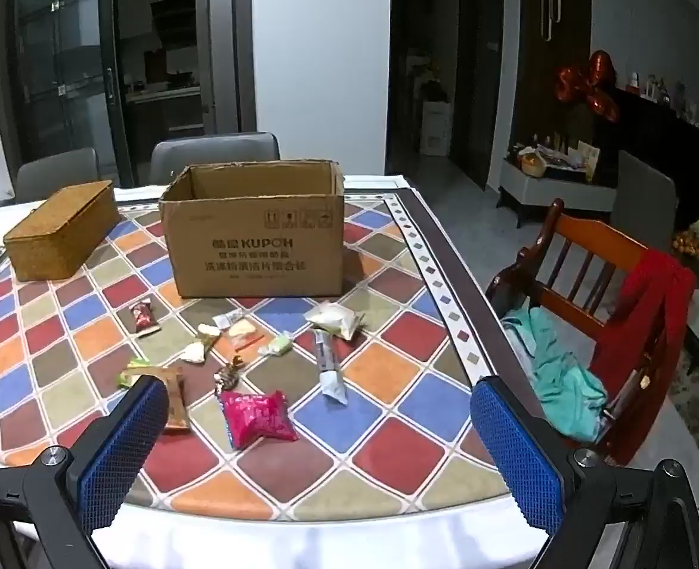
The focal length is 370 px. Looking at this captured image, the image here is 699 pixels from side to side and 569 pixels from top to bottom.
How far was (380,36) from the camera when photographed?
1317 millimetres

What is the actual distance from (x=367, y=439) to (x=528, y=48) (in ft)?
8.809

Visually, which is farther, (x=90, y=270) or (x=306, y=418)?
(x=90, y=270)

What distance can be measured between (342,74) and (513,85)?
5.016 feet

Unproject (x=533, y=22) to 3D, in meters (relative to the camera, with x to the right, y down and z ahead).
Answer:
(1.315, -1.752, 1.818)

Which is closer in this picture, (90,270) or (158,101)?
(90,270)

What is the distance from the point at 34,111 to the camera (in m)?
1.321

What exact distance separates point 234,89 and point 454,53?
8.569ft

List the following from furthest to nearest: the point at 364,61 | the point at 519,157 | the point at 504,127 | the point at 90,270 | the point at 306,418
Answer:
1. the point at 504,127
2. the point at 519,157
3. the point at 364,61
4. the point at 90,270
5. the point at 306,418

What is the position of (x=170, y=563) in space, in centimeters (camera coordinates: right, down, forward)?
(-13.7, 22.8, 20.6)

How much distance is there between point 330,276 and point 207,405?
22.7 cm

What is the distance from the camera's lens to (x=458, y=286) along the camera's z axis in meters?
0.535

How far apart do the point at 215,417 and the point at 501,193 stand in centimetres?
271.6

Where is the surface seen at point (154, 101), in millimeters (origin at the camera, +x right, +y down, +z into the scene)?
(-1890, -1792, 2926)

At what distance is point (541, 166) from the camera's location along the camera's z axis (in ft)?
6.840

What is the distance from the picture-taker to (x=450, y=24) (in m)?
2.946

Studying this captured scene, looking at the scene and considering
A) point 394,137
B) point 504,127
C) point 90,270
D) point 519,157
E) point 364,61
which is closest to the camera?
point 90,270

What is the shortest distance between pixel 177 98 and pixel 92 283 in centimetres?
327.8

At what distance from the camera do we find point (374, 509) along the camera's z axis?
269mm

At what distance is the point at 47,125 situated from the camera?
4.558 ft

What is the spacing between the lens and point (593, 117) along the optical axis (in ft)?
6.889

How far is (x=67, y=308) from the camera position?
447mm

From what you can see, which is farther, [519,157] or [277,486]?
[519,157]
